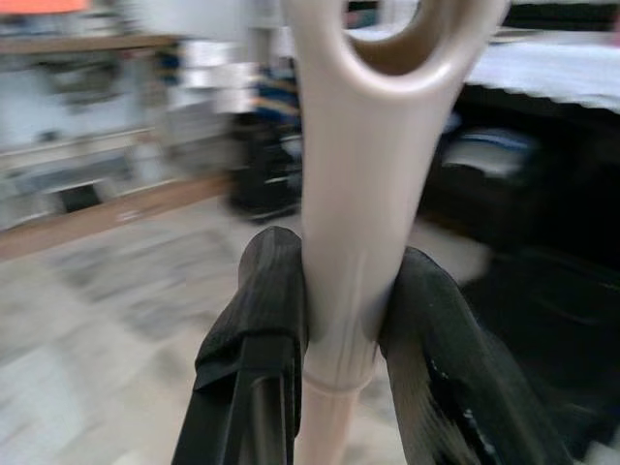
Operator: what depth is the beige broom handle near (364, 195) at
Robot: The depth is 6.6 centimetres.
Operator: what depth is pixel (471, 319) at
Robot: The depth is 6.6 centimetres.
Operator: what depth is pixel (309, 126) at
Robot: The depth is 6.5 centimetres.
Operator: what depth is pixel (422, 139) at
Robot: The depth is 6.3 centimetres.
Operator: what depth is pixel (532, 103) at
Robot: The depth is 96.3 centimetres.
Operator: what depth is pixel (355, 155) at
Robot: The depth is 6.2 centimetres.
